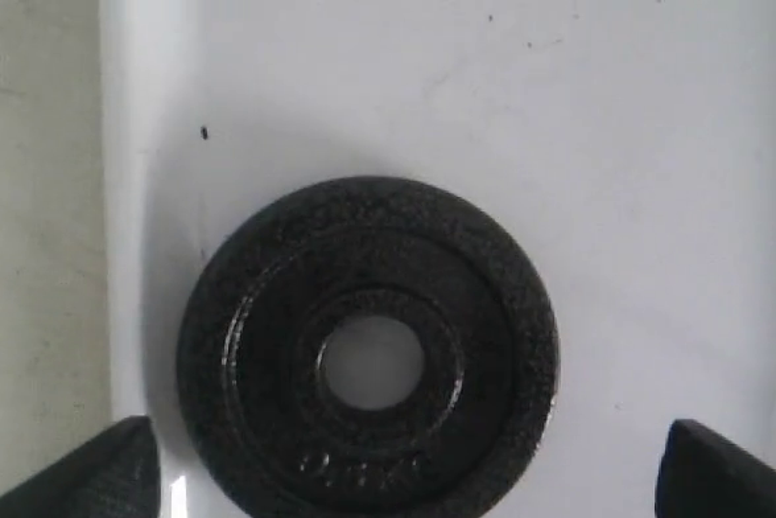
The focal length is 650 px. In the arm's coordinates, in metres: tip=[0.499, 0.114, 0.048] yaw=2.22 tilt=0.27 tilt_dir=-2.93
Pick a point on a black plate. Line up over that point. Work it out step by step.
Black plate: at (368, 365)
Where the gripper would land: (396, 402)
Gap right in the picture ~ -0.006 m
Gap up in the picture ~ 0.007 m
Picture right, in the arm's axes = (cos(yaw), sin(yaw)) = (cos(2.22), sin(2.22)) = (-0.605, 0.797)
Picture up, in the arm's axes = (-sin(yaw), cos(yaw)) = (-0.797, -0.605)
Move = gap right * picture right + gap up * picture up = -0.006 * (-0.605, 0.797) + 0.007 * (-0.797, -0.605) = (-0.002, -0.009) m
New position = tip + move = (0.499, 0.114) + (-0.002, -0.009) = (0.497, 0.105) m
Length of the move = sqrt((-0.002)**2 + (-0.009)**2) = 0.009 m
Lined up before the move (within 0.02 m)? 0.009 < 0.02, so yes
